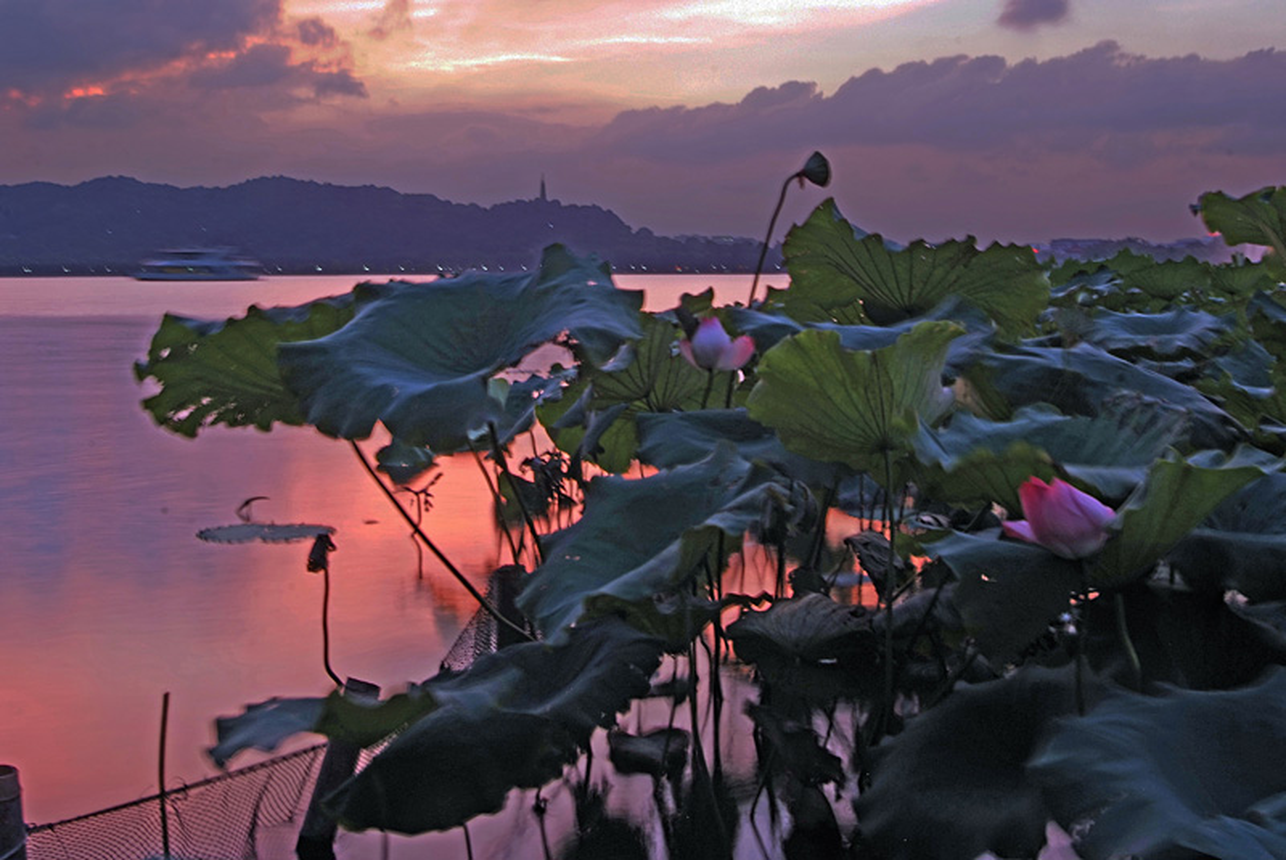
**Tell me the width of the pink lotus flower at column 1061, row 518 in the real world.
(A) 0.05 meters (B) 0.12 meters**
B

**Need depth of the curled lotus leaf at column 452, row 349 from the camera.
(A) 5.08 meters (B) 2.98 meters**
B

